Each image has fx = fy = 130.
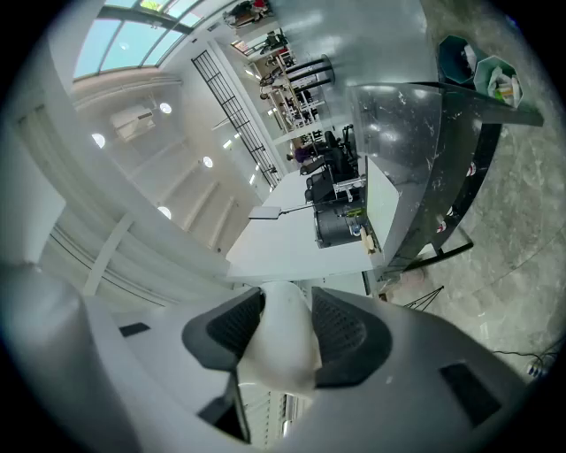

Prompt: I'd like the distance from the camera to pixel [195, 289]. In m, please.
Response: 1.56 m.

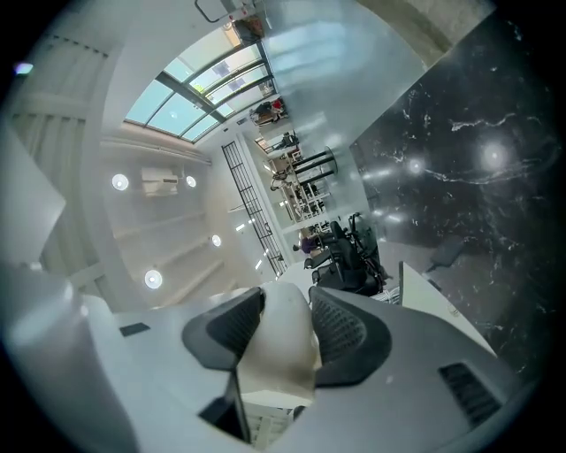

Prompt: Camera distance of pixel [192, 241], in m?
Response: 5.55 m.

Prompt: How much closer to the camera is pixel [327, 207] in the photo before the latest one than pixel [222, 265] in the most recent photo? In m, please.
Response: 4.81 m.

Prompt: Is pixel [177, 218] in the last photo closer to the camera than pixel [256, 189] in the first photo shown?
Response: Yep.

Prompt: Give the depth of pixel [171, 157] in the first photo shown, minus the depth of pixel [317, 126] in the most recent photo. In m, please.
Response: 2.13 m.

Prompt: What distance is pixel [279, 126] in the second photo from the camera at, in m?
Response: 5.54 m.

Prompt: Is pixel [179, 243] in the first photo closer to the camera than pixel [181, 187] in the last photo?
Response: Yep.

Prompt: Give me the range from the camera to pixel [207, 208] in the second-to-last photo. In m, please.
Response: 6.16 m.

